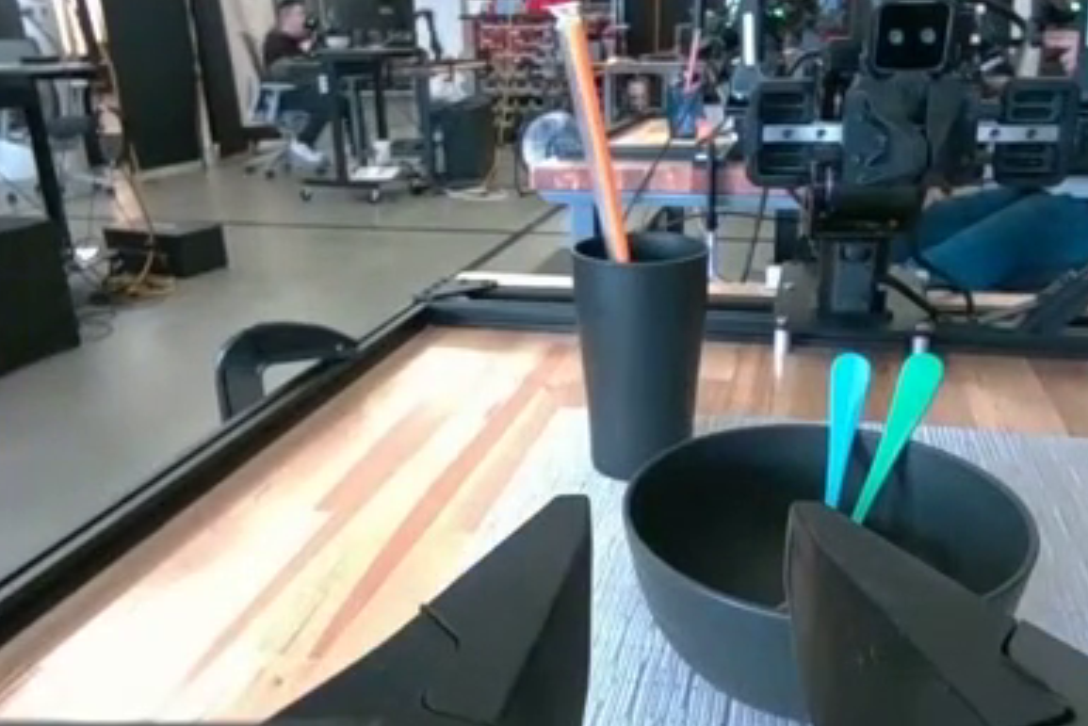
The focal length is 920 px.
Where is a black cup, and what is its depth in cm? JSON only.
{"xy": [645, 295], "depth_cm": 48.5}
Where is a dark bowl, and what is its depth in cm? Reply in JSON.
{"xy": [719, 484], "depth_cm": 41.0}
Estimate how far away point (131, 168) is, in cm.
415.0
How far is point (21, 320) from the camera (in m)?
2.843
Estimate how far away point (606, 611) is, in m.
0.416
